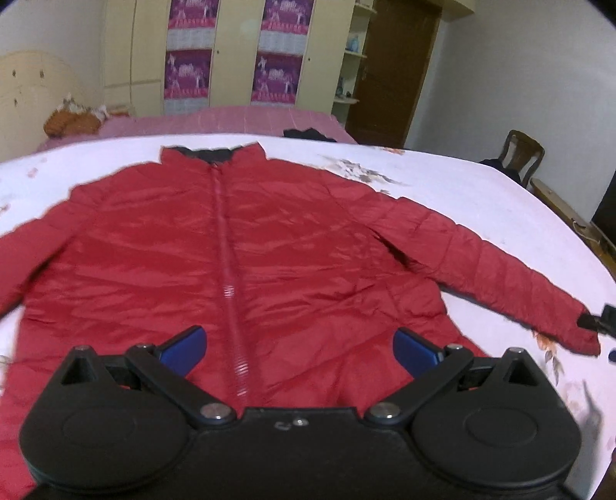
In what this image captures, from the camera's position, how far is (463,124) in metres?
2.339

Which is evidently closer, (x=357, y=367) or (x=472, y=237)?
(x=357, y=367)

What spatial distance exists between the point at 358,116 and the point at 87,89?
2681 millimetres

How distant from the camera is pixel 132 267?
0.817ft

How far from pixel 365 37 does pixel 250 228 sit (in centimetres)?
300.4

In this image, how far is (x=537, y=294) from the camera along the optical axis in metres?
0.338

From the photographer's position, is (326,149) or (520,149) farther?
(520,149)

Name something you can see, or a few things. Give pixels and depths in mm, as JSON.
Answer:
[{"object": "zipper", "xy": [227, 269], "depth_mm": 276}, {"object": "door", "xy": [396, 69], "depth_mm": 2519}, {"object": "red padded jacket", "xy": [292, 250], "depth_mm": 312}, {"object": "chair", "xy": [519, 153], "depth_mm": 1722}]

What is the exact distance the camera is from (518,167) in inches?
69.37

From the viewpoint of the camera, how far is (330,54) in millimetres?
1973

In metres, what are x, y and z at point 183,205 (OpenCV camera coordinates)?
(-0.152, -0.072, 0.340)

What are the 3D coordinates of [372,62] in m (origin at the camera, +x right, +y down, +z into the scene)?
(0.731, -2.098, 2.429)

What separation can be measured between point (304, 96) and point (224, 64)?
29.70 inches

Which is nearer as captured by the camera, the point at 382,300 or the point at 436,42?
the point at 382,300

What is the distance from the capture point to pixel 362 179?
1.716 feet

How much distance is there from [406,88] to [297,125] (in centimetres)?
204.2

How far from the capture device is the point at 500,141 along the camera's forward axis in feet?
6.348

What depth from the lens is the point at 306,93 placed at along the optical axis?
2199mm
